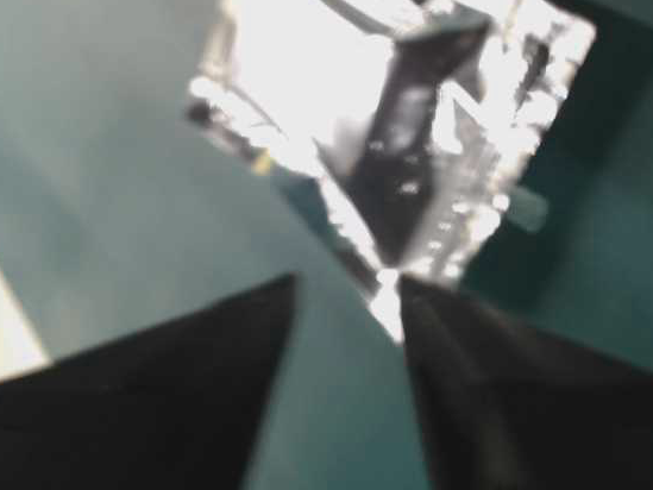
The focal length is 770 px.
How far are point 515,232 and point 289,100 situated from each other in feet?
0.398

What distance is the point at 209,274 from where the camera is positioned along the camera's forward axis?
0.389 m

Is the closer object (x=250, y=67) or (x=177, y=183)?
(x=250, y=67)

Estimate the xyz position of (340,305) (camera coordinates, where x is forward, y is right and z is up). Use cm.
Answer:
(32.0, 0.6, -2.5)

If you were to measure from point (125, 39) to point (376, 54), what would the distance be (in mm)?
202

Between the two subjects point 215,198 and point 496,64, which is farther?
point 215,198

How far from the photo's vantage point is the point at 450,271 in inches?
10.69

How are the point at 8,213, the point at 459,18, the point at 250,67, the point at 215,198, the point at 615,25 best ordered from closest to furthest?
the point at 615,25 < the point at 459,18 < the point at 250,67 < the point at 215,198 < the point at 8,213

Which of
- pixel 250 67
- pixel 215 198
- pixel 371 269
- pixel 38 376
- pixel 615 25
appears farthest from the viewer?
pixel 215 198

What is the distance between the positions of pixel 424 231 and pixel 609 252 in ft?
0.231

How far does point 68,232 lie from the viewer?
1.657ft

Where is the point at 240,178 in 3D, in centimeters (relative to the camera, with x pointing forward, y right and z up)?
(36.8, -4.0, 3.1)

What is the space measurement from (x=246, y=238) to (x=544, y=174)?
0.160m

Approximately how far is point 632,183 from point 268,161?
0.562 ft

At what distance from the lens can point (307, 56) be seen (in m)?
0.321

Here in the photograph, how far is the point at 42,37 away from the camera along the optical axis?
1.704ft

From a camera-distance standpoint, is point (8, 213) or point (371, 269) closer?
point (371, 269)

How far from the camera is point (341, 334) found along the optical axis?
0.320 m

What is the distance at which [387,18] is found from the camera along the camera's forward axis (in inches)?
11.29

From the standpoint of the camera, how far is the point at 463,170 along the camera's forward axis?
26.5 centimetres

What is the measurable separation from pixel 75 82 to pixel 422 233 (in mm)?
297

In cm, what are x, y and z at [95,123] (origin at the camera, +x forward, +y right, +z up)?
(47.0, -13.9, 7.3)

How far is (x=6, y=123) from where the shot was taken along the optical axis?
1.873 feet
